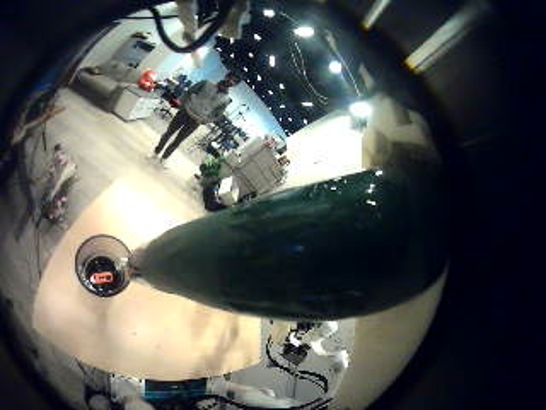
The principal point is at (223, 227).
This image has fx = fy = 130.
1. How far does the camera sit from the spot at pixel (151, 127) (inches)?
77.4 in
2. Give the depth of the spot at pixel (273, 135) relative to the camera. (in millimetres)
1737 mm
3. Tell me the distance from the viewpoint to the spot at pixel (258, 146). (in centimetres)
181.6 cm
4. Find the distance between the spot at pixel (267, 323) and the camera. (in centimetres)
111.5 cm
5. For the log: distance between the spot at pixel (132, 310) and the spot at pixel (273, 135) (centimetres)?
256.2 cm
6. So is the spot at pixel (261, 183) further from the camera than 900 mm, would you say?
yes
